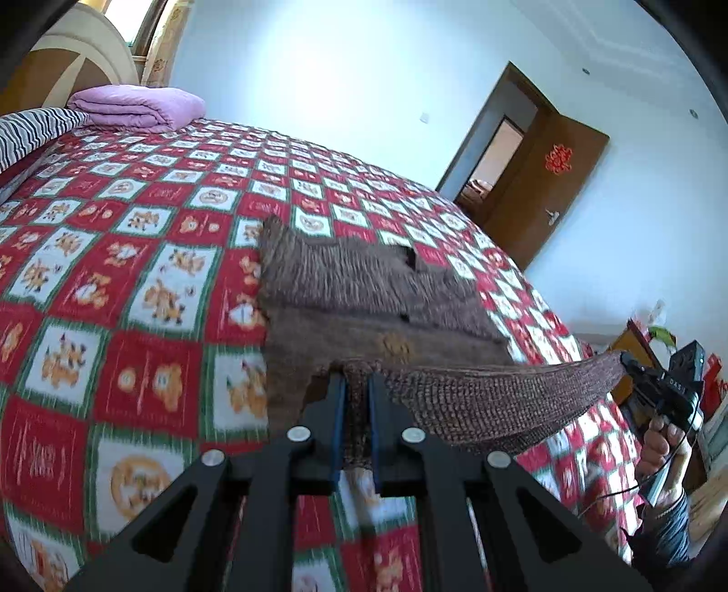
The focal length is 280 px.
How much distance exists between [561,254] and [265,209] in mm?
2416

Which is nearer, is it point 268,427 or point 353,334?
point 268,427

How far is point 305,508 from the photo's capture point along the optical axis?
156 mm

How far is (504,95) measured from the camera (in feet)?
7.866

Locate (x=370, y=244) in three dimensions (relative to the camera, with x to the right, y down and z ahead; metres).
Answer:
(0.024, -0.118, 0.500)

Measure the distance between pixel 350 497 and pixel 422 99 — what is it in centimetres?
233.2

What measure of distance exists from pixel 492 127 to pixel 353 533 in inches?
173.34

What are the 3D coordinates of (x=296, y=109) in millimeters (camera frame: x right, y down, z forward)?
(-405, -1340, 1481)

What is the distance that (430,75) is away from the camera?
59.11 inches

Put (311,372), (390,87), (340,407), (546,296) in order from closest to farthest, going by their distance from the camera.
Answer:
(340,407)
(311,372)
(390,87)
(546,296)

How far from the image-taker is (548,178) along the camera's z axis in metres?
1.888

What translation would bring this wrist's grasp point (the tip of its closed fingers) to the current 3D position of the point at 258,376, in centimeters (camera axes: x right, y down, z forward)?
(-8.3, 2.2, 9.0)

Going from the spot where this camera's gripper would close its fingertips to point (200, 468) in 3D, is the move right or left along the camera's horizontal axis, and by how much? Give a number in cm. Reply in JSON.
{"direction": "left", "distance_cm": 4.1}

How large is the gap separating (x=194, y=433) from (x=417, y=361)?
24.7 cm

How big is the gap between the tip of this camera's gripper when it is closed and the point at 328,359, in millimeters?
138

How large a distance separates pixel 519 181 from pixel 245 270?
287.0 cm

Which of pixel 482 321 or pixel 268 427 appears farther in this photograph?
pixel 482 321

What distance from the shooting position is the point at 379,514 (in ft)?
0.560

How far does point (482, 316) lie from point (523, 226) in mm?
2353

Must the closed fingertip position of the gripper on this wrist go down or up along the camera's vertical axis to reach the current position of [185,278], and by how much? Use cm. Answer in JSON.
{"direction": "up", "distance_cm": 6.9}

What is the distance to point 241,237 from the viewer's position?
1.175 ft

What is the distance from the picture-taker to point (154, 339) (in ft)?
0.634

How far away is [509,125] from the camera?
3033mm

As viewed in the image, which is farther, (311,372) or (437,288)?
(437,288)

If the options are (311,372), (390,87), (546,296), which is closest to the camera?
(311,372)

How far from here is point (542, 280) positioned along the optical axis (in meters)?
2.067

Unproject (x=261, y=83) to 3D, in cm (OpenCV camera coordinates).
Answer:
(-61.2, -144.9, 126.7)
